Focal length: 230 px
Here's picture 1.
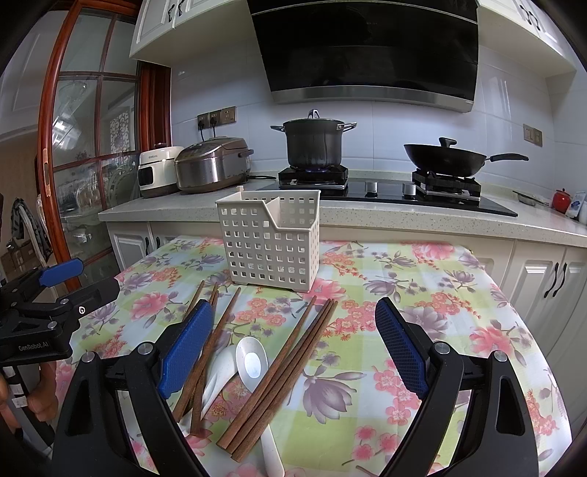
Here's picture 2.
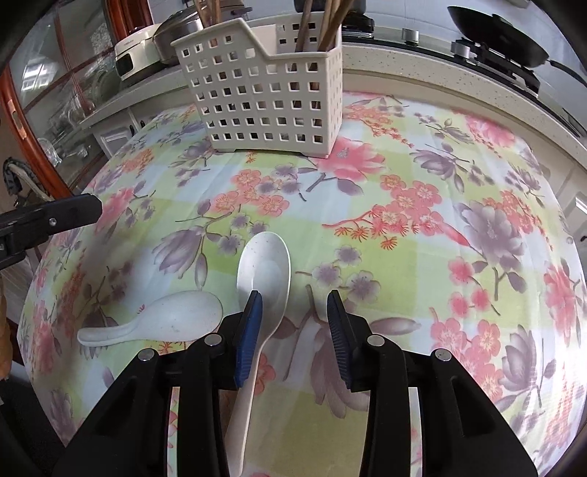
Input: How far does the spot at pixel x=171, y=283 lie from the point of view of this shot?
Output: about 154 millimeters
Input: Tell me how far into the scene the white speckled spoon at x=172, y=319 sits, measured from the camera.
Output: about 133 millimeters
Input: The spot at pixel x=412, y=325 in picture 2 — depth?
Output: about 119 millimeters
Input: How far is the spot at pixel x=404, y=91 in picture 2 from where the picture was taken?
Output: about 267 millimeters
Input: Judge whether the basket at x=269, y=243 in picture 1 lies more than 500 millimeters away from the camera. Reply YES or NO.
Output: NO
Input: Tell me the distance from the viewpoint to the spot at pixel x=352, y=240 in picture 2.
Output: about 158 millimeters
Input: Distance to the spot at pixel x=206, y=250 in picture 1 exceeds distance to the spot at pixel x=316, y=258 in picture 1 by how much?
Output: about 150 millimeters
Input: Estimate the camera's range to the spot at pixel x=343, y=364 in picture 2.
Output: about 78 millimeters
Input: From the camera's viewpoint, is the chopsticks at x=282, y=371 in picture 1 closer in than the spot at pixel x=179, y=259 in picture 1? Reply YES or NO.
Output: YES
